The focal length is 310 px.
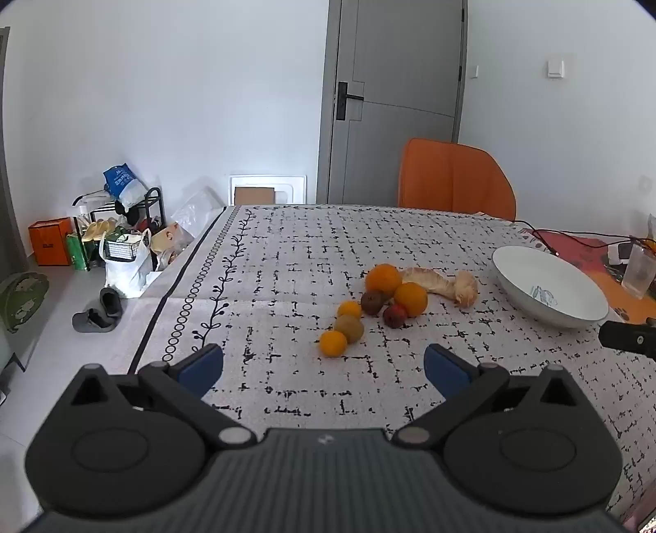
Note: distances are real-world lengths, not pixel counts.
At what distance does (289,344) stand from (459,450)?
9.21 inches

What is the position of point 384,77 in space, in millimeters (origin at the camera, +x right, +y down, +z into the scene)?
(344, -1155, 1496)

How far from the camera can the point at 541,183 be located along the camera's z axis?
3.413ft

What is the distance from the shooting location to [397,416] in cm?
21.4

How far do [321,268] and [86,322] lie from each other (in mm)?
1463

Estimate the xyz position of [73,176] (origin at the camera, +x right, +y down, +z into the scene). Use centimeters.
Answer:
(-177.6, -69.4, 151.4)

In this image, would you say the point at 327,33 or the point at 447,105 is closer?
the point at 327,33

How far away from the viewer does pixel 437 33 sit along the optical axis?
134.7 centimetres

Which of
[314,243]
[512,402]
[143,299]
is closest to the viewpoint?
[512,402]

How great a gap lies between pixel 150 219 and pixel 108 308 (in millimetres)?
605

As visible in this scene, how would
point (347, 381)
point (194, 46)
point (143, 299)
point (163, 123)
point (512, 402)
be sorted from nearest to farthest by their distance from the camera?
point (512, 402) → point (347, 381) → point (143, 299) → point (194, 46) → point (163, 123)

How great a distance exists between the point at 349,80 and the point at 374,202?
0.784 metres

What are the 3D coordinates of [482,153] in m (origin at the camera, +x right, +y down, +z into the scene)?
(0.558, -0.433, 0.923)

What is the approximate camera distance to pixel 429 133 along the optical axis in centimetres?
169.2

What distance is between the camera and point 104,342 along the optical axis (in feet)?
3.849

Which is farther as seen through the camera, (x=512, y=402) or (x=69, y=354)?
(x=69, y=354)

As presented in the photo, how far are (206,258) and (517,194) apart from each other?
4.600 ft

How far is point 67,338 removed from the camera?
1.141m

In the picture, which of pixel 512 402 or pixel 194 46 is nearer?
pixel 512 402

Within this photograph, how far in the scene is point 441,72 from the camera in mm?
1487

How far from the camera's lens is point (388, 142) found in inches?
67.10

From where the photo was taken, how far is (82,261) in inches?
64.20

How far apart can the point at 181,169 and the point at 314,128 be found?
2.809 feet
